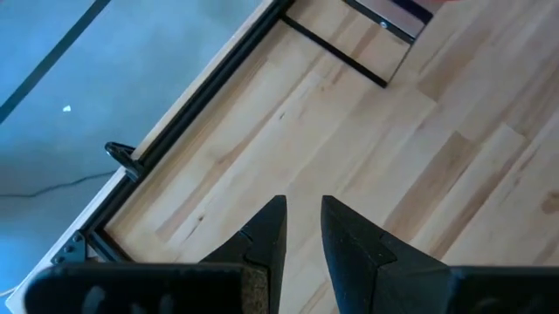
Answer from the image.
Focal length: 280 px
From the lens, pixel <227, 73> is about 45 cm away.
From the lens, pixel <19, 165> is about 148 cm away.
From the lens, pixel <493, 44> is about 42 cm away.
